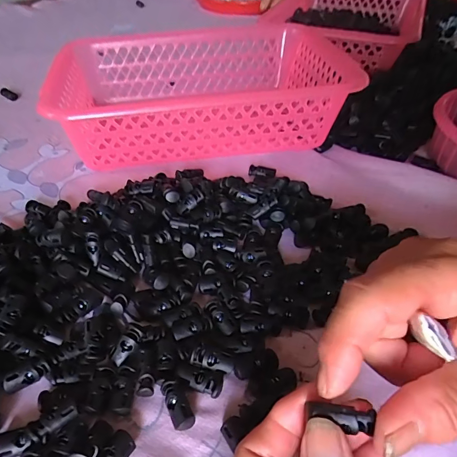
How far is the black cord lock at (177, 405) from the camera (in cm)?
21.3
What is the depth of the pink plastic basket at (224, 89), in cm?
42.4
